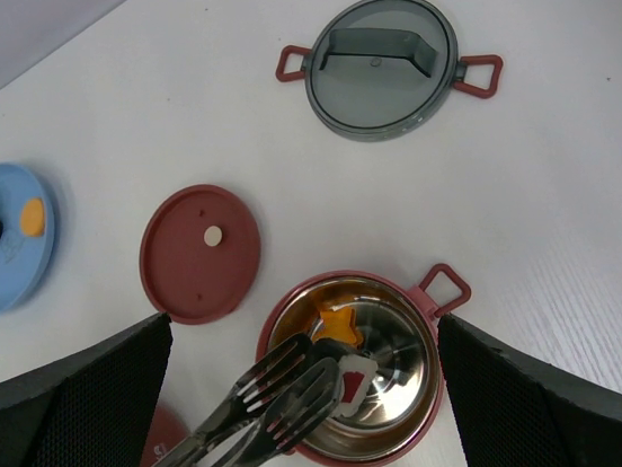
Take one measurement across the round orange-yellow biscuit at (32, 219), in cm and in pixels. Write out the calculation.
Actual size ≈ 4.7 cm
Opposite edges: (32, 199), (32, 236)
Apparent size = 236 - 199 = 37 px
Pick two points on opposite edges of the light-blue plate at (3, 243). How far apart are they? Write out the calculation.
Actual size ≈ 19.2 cm
Opposite edges: (3, 164), (3, 311)
Apparent size = 311 - 164 = 147 px
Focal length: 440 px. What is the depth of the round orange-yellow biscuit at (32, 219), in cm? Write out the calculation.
Depth = focal length * actual size / apparent size = 440 * 4.7 / 37 = 55.9 cm
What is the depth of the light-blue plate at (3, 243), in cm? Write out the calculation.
Depth = focal length * actual size / apparent size = 440 * 19.2 / 147 = 57.5 cm
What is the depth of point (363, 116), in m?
0.41
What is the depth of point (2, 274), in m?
0.56
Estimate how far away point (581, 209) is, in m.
0.34
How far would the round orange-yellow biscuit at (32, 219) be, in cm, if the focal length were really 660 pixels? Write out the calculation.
Depth = focal length * actual size / apparent size = 660 * 4.7 / 37 = 83.8 cm
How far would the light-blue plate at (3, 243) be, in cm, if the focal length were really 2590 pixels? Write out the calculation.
Depth = focal length * actual size / apparent size = 2590 * 19.2 / 147 = 338.3 cm
